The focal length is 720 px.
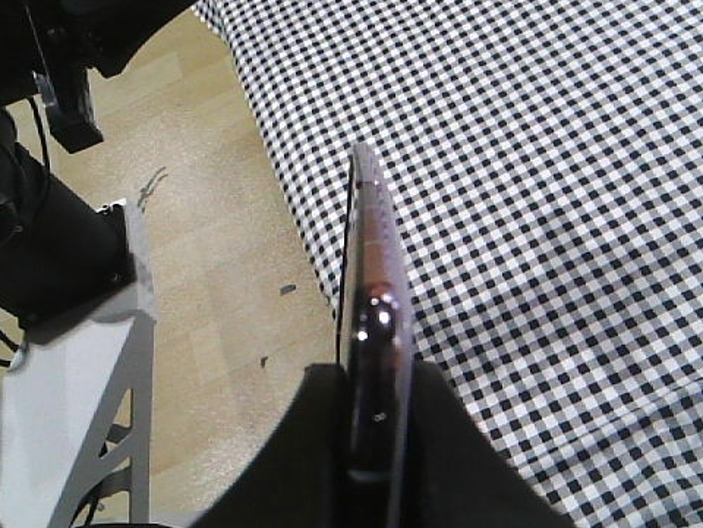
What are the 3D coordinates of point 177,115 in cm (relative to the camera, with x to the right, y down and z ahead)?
(-44.6, -38.4, 186.7)

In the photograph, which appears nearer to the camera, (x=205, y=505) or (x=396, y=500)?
(x=396, y=500)

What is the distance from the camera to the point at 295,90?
39.58 inches

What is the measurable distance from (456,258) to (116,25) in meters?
0.474

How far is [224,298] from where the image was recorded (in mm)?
1518

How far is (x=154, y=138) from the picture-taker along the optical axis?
72.85 inches

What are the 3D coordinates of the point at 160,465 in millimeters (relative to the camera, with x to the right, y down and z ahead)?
(-352, 371, 1369)

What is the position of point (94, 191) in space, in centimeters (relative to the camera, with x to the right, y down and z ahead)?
(-63.8, -18.1, 182.1)

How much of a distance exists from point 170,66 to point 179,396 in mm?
981

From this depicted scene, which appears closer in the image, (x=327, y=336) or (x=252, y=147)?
(x=327, y=336)

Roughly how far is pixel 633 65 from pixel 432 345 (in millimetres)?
413

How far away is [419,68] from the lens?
94.8cm

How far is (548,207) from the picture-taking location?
784 millimetres

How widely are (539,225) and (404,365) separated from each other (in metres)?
0.713

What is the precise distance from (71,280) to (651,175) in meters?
0.579

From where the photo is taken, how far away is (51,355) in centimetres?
53.9

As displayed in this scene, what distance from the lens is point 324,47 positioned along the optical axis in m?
1.029

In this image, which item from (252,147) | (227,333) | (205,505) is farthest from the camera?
(252,147)

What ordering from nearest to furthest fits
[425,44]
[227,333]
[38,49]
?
[38,49] < [425,44] < [227,333]

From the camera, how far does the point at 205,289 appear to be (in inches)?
60.89

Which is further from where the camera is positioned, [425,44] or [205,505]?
[205,505]

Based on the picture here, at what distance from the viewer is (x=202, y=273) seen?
1.573m

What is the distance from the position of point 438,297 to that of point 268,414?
0.668 m
